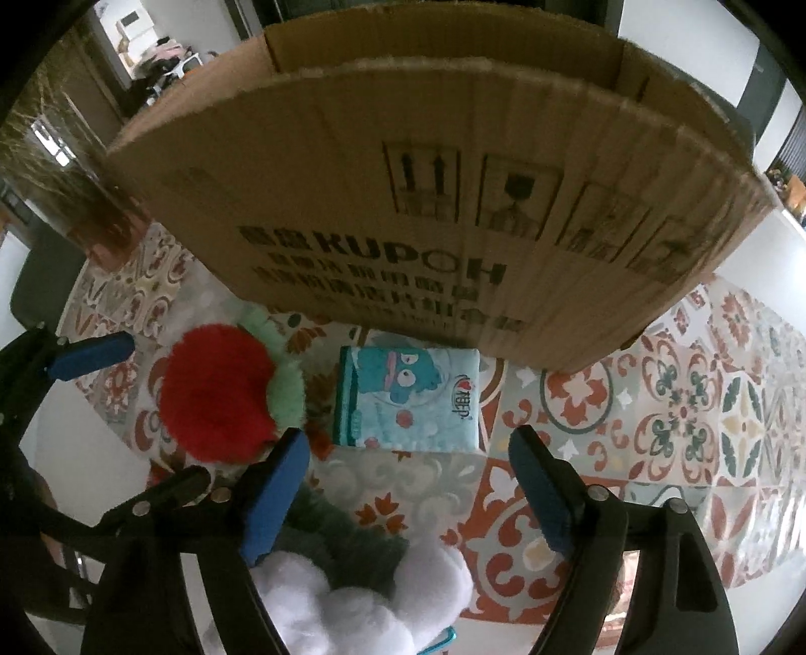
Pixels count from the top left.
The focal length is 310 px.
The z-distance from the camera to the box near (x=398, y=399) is 0.146 meters.
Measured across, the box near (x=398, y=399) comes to 0.069 meters.
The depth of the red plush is 0.120 meters.
